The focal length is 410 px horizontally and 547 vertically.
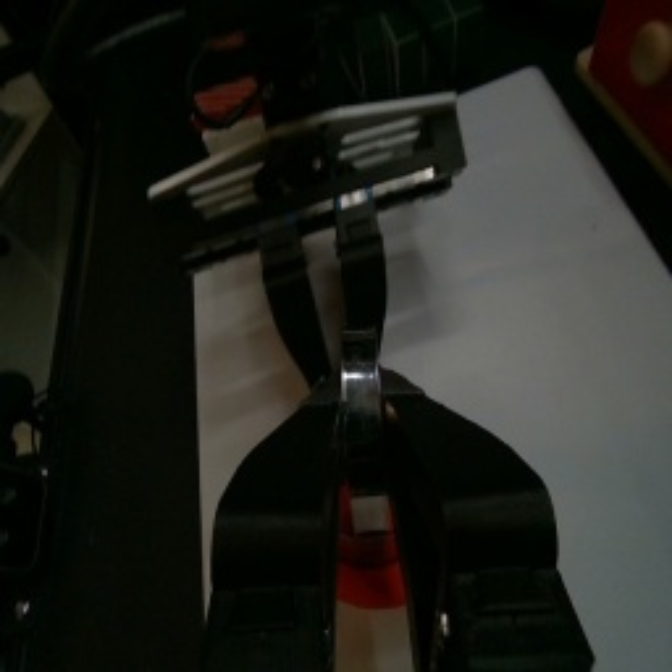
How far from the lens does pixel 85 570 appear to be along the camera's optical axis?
0.215 meters

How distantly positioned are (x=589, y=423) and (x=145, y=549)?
0.226 metres

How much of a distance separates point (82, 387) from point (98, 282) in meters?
0.066

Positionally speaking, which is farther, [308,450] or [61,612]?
[61,612]

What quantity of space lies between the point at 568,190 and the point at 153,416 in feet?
0.891

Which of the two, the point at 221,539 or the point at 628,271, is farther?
the point at 628,271

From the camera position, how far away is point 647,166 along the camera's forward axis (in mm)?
244

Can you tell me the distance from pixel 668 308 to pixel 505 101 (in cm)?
15.0

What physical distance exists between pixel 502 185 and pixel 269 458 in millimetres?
231

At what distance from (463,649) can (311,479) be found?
0.034 m

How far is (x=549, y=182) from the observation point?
25.4 cm

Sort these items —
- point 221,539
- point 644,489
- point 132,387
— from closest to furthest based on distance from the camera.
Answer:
1. point 221,539
2. point 644,489
3. point 132,387

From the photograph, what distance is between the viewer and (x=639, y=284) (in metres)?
0.216

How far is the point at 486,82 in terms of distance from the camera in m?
0.302

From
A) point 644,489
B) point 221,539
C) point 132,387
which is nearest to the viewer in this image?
point 221,539

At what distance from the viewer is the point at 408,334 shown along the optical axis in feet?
0.759

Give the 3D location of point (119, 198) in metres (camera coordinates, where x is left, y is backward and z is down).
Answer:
(0.176, -0.336, -0.086)

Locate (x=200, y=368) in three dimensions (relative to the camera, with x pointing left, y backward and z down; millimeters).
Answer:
(81, -249, 15)

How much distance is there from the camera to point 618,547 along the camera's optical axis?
0.171m

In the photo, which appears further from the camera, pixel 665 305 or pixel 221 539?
pixel 665 305

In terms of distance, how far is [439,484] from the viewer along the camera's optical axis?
7.6 cm

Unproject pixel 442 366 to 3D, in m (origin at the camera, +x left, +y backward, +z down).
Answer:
(-0.058, -0.219, 0.012)

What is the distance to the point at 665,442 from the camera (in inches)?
7.23
